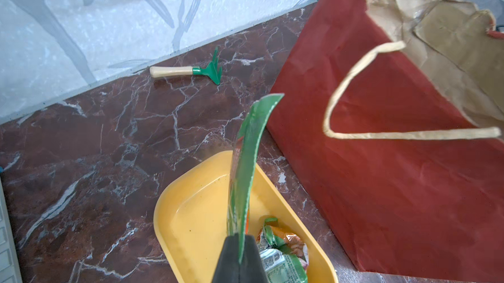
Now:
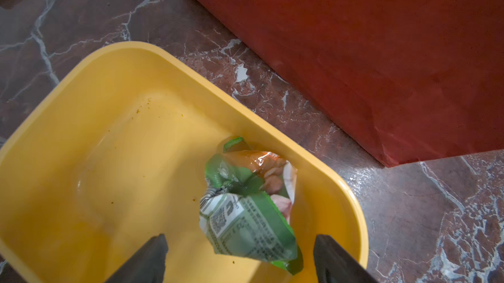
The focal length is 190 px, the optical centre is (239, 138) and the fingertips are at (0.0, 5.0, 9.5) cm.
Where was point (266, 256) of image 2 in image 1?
out of view
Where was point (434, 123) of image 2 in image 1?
[381, 250]
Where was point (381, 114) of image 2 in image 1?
[357, 235]
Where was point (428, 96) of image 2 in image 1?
[378, 235]
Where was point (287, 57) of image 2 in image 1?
[313, 182]
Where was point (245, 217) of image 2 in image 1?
[285, 264]
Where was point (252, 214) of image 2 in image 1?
[288, 263]
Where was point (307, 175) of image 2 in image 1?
[312, 256]
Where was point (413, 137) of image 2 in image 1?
[372, 255]
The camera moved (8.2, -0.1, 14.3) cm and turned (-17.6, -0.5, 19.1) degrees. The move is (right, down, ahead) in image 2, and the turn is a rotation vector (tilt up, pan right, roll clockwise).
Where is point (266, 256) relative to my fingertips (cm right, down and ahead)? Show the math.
Same point in image 1: out of view, so can't triangulate
Depth ≈ 9.9 cm
Right of the camera ≈ 1.4 cm
Down from the camera ≈ 5.8 cm
Offset = (right, down, depth) - fingertips = (1.4, 5.8, 9.9) - (0.0, 5.0, 9.5) = (1.4, 0.8, 0.4) cm
Is that point where the fingertips would close? yes
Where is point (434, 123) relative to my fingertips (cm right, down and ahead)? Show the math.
Same point in image 1: (381, 250)
Lens distortion: small
With the camera's turn undone = (381, 250) rotated by (17.6, 0.5, -19.1) degrees = (389, 137)
Shift in x = 389 - 434 = -45 px
Pixels from centre = 389 - 239 = 150 px
Depth = (focal length × move right - pixels from centre × move ahead) / shift = (190 × 8.2 - 150 × 14.3) / (-45) = (1558 - 2145) / (-45) = -587 / (-45) = 13.0 cm
Right of the camera = (x - centre x) × depth / focal length = (434 - 239) × 13.0 / 190 = 13.3 cm
Down from the camera = (y - centre y) × depth / focal length = (123 - 138) × 13.0 / 190 = -1.0 cm
Offset = (right, down, depth) - fingertips = (13.3, -1.0, 13.0) - (0.0, 5.0, 9.5) = (13.3, -6.0, 3.5) cm
Is that point where the fingertips would close? no
